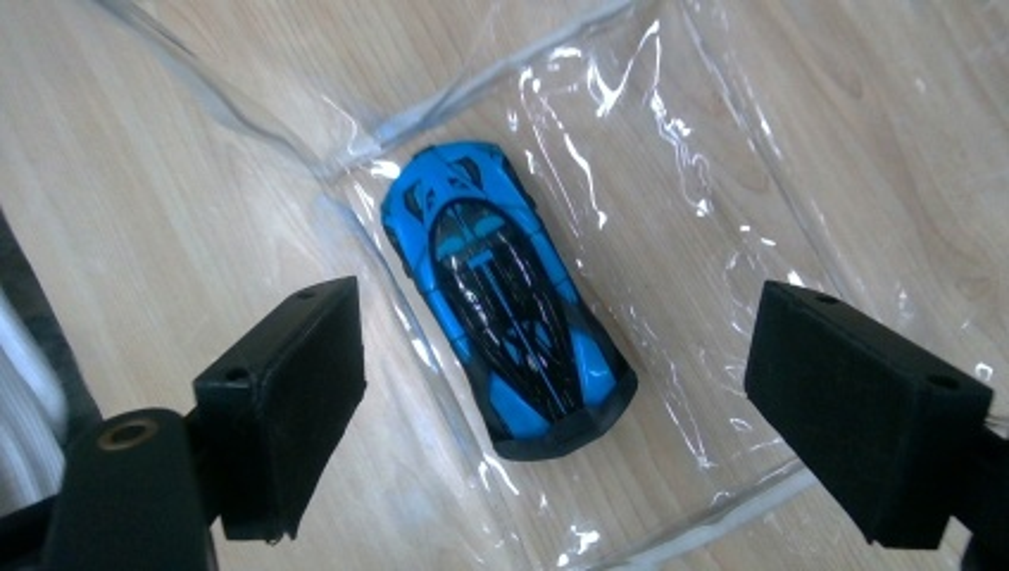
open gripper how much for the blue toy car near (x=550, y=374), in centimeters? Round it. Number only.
6

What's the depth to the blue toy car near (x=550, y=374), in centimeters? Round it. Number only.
22

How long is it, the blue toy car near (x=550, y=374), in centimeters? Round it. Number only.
15

